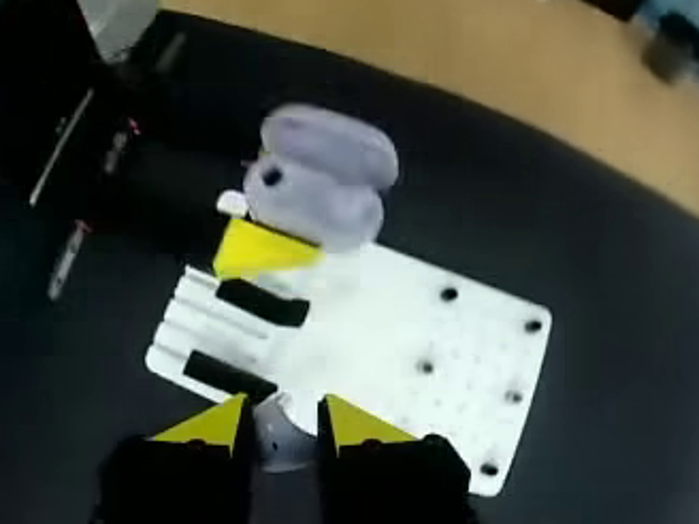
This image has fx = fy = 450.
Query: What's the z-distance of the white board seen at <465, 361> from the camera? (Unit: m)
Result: 0.345 metres.
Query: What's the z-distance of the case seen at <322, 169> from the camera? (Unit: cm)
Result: 15.3 centimetres.
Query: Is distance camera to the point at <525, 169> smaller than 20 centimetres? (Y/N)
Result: N.
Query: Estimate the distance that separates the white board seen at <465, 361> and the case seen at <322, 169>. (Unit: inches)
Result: 9.6 inches.
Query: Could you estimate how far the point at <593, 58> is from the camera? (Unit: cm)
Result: 150.3 centimetres.
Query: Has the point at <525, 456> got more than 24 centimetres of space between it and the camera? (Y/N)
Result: Y.
